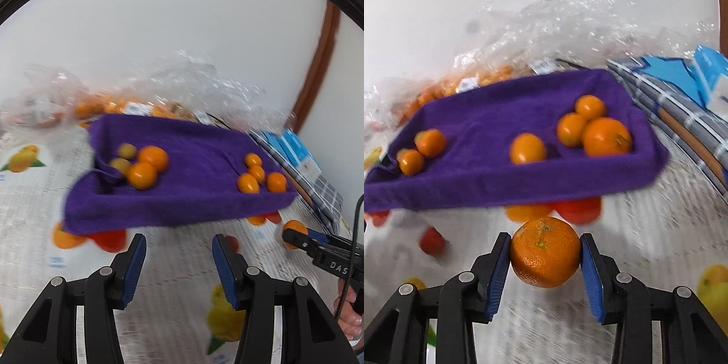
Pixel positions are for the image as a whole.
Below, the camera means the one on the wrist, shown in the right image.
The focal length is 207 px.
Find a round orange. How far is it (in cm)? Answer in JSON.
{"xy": [546, 254], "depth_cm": 9.8}
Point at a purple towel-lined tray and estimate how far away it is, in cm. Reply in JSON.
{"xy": [508, 186], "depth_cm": 16.4}
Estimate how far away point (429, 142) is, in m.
0.231
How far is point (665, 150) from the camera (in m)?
0.182
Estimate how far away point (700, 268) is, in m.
0.111
